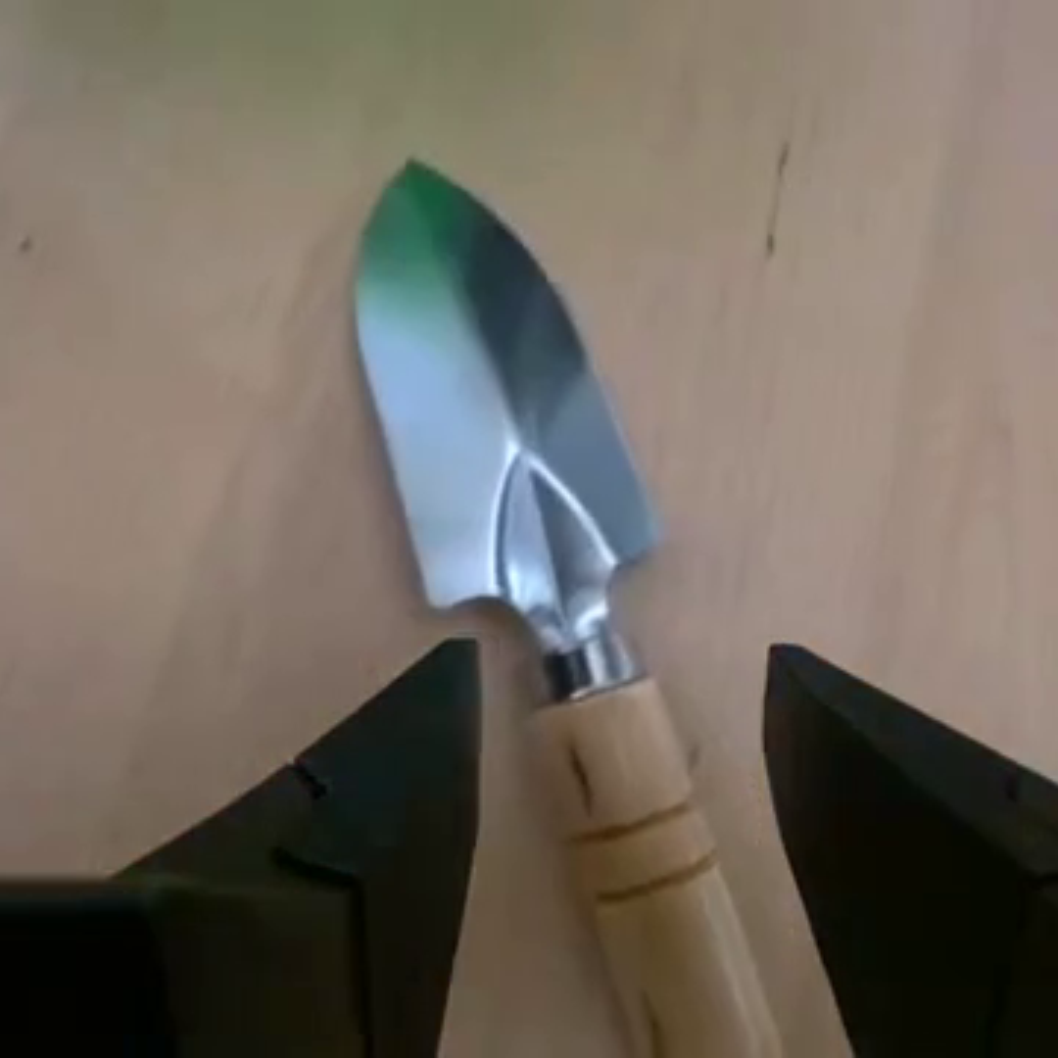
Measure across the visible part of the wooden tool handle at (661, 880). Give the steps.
True size ≈ 1.7 cm
Opposite edges: (593, 903), (716, 863)
Apparent size = √((716 - 593)² + (903 - 863)²) = 129 px
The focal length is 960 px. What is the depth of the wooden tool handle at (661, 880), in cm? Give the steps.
Depth = focal length × true size / apparent size = 960 × 1.7 / 129 = 12.7 cm
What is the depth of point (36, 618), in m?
0.122
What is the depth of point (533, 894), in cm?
12.5
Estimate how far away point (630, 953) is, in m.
0.121
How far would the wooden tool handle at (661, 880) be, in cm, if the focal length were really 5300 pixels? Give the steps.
Depth = focal length × true size / apparent size = 5300 × 1.7 / 129 = 69.8 cm
